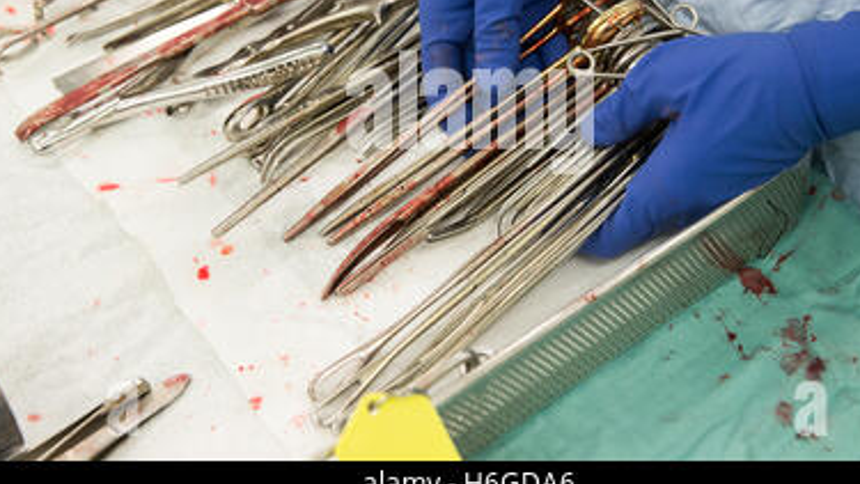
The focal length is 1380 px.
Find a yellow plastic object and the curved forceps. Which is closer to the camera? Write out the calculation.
Yellow plastic object: pixel (395, 432), depth ≈ 57.7 cm
Curved forceps: pixel (241, 10), depth ≈ 76.7 cm
Depths: 57.7 < 76.7
Closer to the camera: yellow plastic object
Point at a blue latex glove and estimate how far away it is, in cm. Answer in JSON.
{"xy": [771, 104], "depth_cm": 63.2}
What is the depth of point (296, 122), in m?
0.72
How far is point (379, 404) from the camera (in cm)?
58.4
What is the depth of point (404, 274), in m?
0.69
